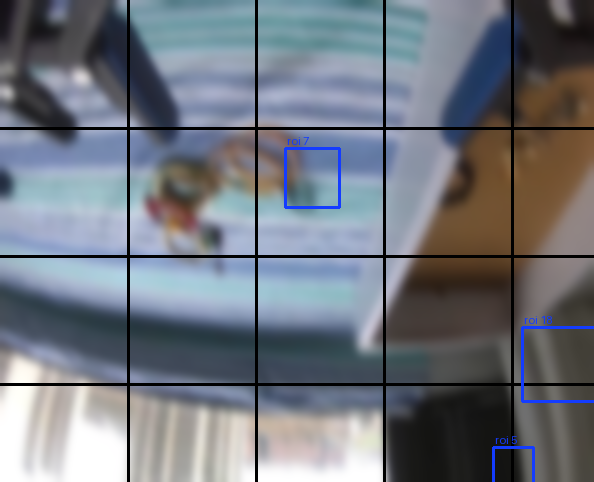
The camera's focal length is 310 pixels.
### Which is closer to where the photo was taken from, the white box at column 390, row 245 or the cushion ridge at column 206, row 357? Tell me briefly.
The white box is the nearer one.

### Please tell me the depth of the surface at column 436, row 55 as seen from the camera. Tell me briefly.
Roughly 19.7 cm.

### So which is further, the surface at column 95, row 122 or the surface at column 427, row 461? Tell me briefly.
The surface at column 427, row 461 sits farther back.

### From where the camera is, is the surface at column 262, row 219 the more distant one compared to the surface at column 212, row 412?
no

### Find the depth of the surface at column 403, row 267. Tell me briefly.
The camera is 30.0 cm from the surface at column 403, row 267.

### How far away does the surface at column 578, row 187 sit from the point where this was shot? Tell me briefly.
The camera is 31.3 cm from the surface at column 578, row 187.

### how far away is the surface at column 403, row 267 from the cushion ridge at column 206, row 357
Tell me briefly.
roughly 47.9 cm

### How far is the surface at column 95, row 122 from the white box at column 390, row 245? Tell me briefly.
I get 35.9 cm.

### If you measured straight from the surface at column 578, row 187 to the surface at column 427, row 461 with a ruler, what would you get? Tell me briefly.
Just about 68.4 cm.

